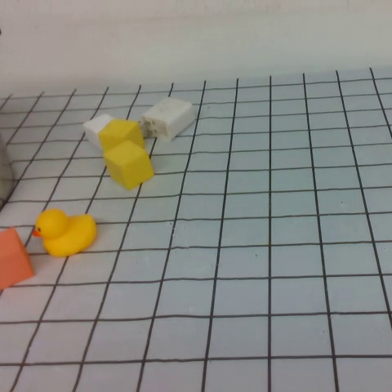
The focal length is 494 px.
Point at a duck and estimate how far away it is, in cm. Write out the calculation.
Pixel: (66, 233)
Endpoints: (60, 257), (67, 216)
Span in the image = sqrt((67 - 60)^2 + (257 - 216)^2) = 42 px
Physical span ≈ 4.0 cm
Depth = focal length * physical span / span in the image = 494 * 4.0 / 42 = 47.0 cm
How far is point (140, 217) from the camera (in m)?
0.526
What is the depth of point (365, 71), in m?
0.756
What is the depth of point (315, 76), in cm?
75.2
